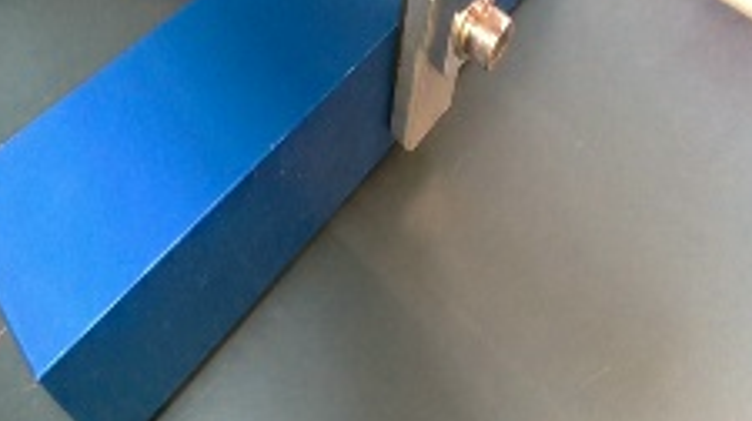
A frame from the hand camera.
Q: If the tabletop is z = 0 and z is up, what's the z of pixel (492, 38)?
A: 32 millimetres
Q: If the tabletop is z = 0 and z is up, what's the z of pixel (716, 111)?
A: 0 millimetres
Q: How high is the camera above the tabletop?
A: 117 millimetres
